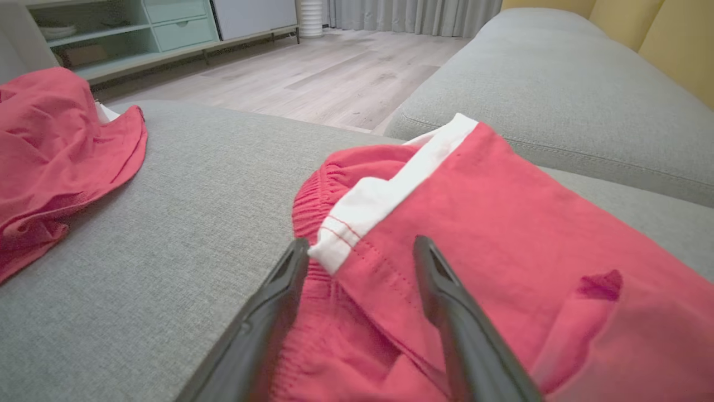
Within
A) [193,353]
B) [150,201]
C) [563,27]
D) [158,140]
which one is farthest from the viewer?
[563,27]

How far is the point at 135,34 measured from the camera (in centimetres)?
157.3

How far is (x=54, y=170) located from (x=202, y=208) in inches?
5.47

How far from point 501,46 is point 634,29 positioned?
0.792 m

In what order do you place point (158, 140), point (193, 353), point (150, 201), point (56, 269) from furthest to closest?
point (158, 140), point (150, 201), point (56, 269), point (193, 353)

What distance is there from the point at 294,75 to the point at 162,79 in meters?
0.909

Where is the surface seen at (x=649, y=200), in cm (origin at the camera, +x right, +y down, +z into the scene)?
(24.7, -1.9, 22.4)

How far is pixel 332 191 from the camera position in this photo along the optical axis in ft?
0.435

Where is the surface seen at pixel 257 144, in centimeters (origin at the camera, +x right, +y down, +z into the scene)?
(-9.9, -7.9, 27.4)

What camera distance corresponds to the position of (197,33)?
1.757 metres

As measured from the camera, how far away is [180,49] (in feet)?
5.548

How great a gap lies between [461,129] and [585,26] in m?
1.585

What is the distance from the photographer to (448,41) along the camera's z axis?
102.79 inches

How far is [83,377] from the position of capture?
0.375 ft

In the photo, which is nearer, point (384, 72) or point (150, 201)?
point (150, 201)

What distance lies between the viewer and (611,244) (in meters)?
0.138

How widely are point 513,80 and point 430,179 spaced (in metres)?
0.464

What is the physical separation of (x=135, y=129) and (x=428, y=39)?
311.4 cm

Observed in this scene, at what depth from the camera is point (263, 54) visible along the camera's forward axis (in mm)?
2277

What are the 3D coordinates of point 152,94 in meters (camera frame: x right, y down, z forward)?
(-1.195, -0.751, 1.563)

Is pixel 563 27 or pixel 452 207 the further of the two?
pixel 563 27

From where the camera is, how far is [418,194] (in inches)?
5.21

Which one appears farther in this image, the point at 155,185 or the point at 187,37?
the point at 187,37
